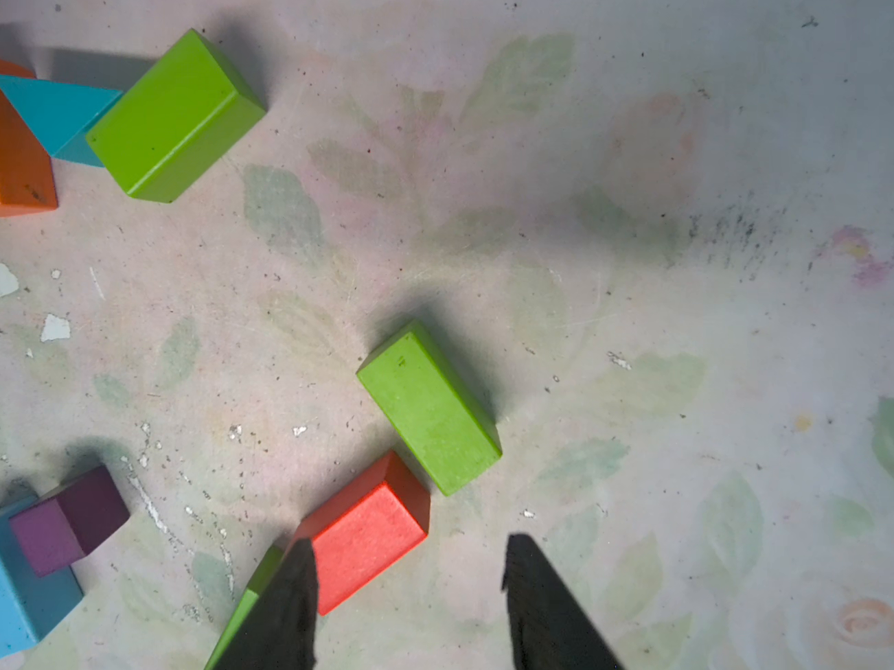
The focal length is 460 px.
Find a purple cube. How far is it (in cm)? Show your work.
Pixel: (63, 526)
Opposite edges: (54, 493), (89, 552)
Size in the image = √((89 - 54)² + (552 - 493)²) = 69 px
Real size ≈ 3.0 cm
Distance = focal length × real size / size in the image = 460 × 3.0 / 69 = 20.0 cm
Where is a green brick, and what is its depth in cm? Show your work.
Pixel: (178, 120)
Opposite edges: (116, 180), (233, 66)
Size in the image = √((233 - 116)² + (180 - 66)²) = 163 px
Real size ≈ 6.3 cm
Distance = focal length × real size / size in the image = 460 × 6.3 / 163 = 17.8 cm
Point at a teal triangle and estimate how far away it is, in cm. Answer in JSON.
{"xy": [59, 109], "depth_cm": 18.7}
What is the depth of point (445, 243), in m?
0.209
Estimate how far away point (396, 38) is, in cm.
20.1
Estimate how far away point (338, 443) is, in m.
0.223
